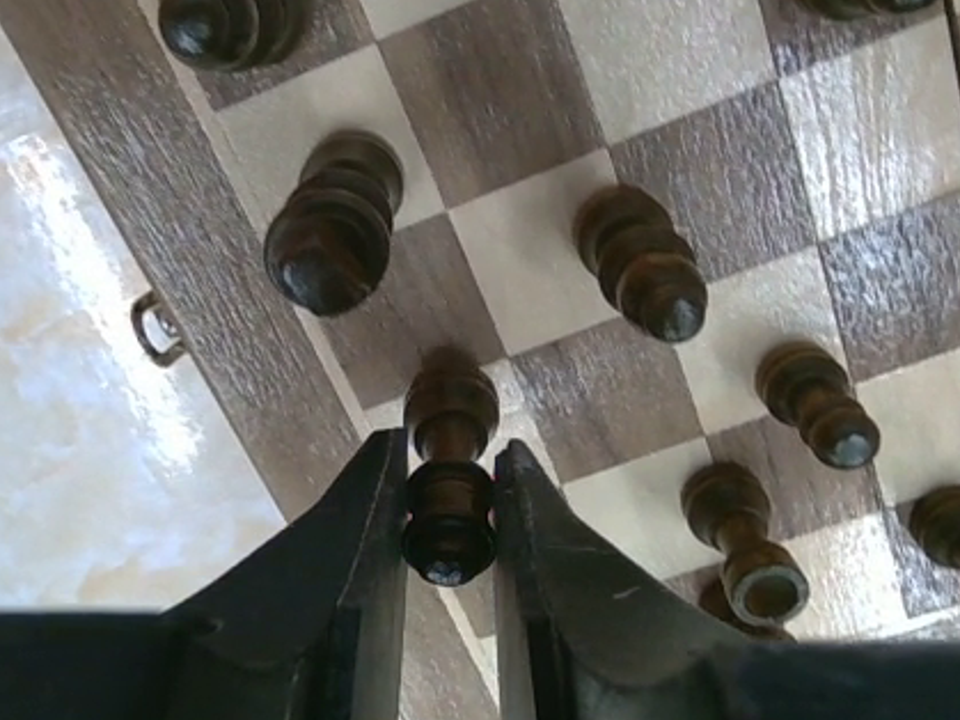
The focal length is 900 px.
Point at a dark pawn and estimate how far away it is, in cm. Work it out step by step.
Location: (631, 248)
Opposite edges: (603, 290), (683, 241)
Span in the image = sqrt((683 - 603)^2 + (290 - 241)^2) = 94 px
Real span ≈ 1.4 cm
Distance = focal length * real span / span in the image = 900 * 1.4 / 94 = 13.4 cm
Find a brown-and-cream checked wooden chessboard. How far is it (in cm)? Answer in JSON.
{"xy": [555, 12], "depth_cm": 14.5}
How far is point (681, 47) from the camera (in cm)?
14.6
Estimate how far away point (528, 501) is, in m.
0.112
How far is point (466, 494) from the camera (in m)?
0.130
